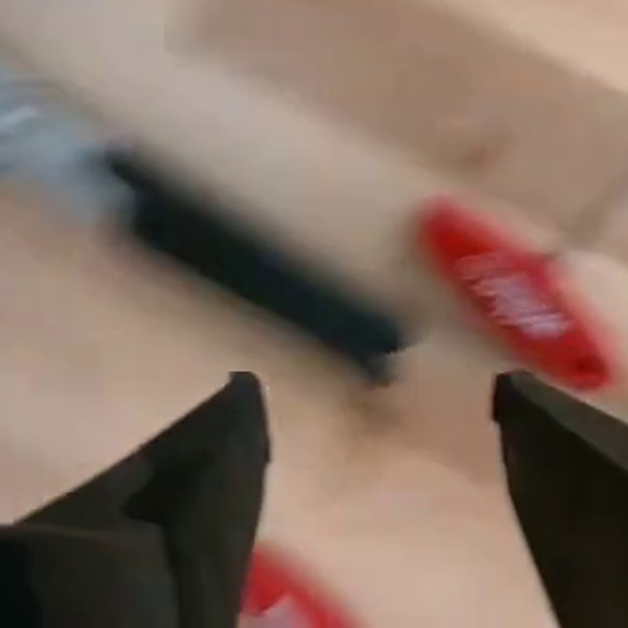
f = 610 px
Looking at the image, how far left or right of the fingertips is the red T-handled key at <500, 276>?
4.5 centimetres right
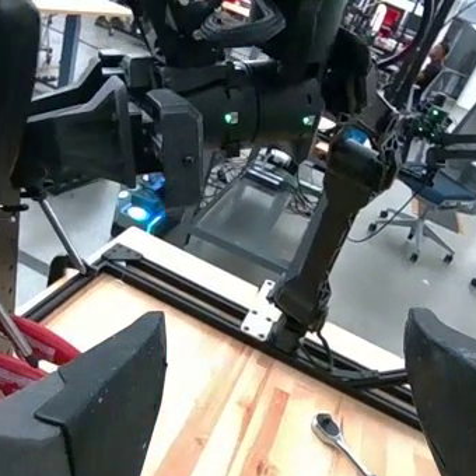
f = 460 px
Looking at the image, how far left or right of the fingertips is the red-handled T-key at <6, 373>?
17.7 centimetres left
